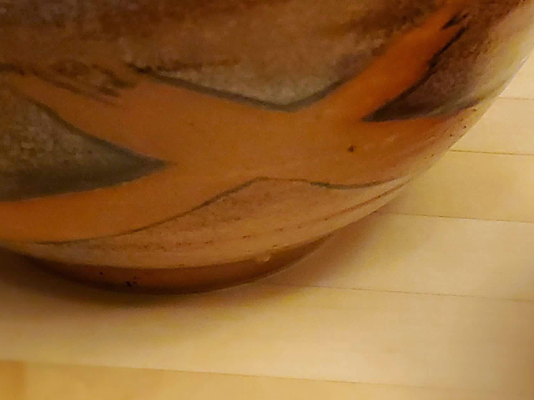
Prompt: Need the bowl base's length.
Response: around 8.0 centimeters

